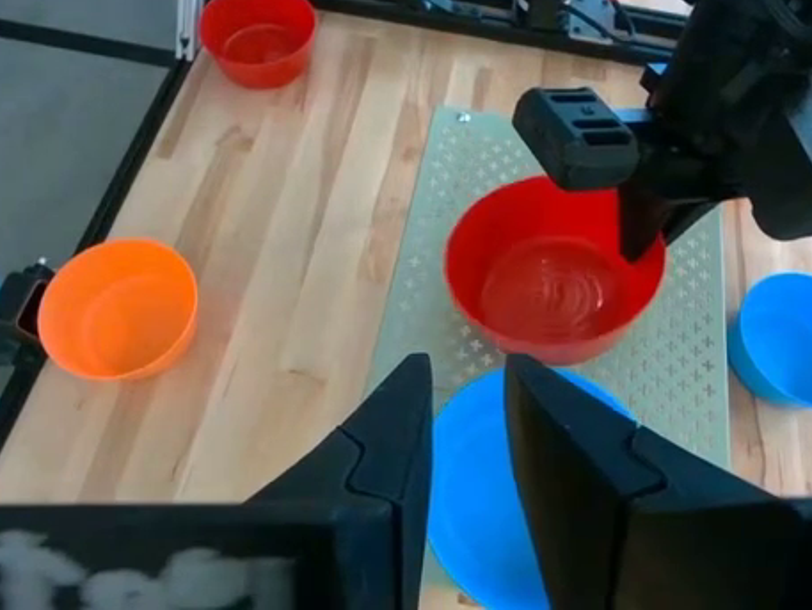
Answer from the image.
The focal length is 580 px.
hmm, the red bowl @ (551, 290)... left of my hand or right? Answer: Looks like right.
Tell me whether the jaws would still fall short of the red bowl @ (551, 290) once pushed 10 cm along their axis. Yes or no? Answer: Yes.
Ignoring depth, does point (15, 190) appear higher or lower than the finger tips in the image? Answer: Point (15, 190) is higher in the image.
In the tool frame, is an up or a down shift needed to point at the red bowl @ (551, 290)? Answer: Move down.
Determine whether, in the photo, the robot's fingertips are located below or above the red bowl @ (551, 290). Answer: The robot's fingertips appear below the red bowl @ (551, 290) in the photo.
